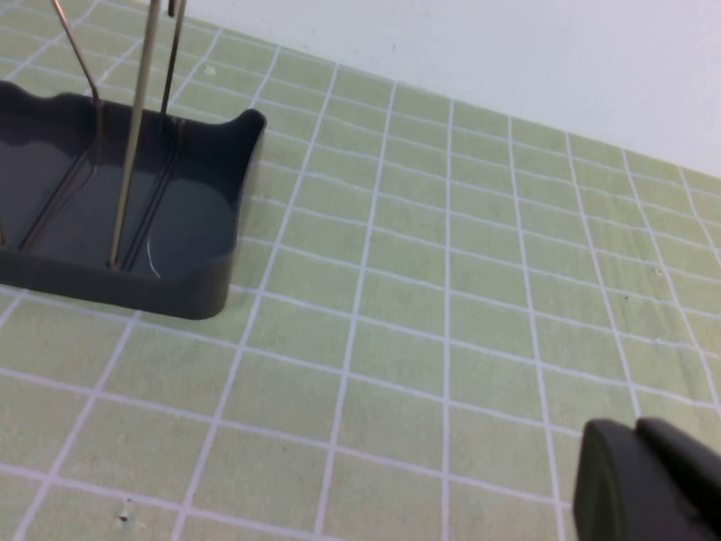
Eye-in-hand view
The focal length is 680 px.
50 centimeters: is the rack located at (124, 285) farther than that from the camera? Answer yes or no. No
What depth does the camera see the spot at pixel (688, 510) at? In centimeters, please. Approximately 8.6 centimeters
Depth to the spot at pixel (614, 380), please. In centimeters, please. Approximately 38.2 centimeters
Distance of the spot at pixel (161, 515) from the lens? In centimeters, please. Approximately 26.1 centimeters
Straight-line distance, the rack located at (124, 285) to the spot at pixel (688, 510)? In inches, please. Approximately 11.0 inches
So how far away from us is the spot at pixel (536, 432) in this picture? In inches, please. Approximately 13.3 inches
